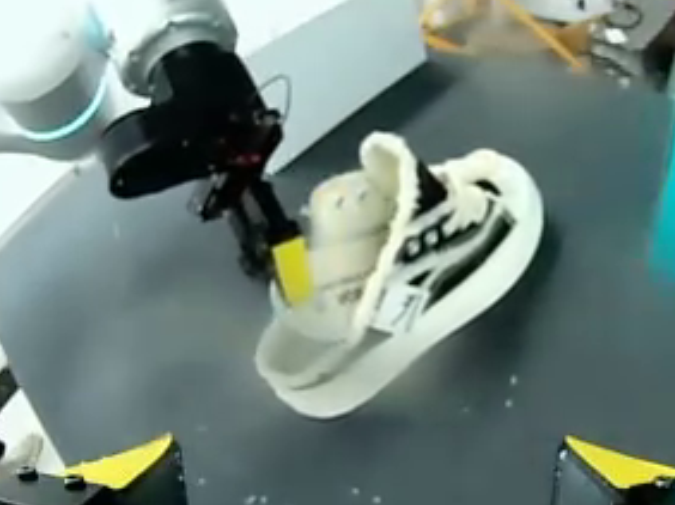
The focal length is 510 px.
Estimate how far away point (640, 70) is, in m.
1.464
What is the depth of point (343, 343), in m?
0.321
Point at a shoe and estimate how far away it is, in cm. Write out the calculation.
Position in the image: (410, 264)
Edge pixels: (312, 193), (451, 332)
Apparent size = √((451 - 312)² + (332 - 193)²) = 197 px
Real size ≈ 13.6 cm
Depth = focal length × real size / apparent size = 510 × 13.6 / 197 = 35.2 cm
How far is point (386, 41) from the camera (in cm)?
59.2
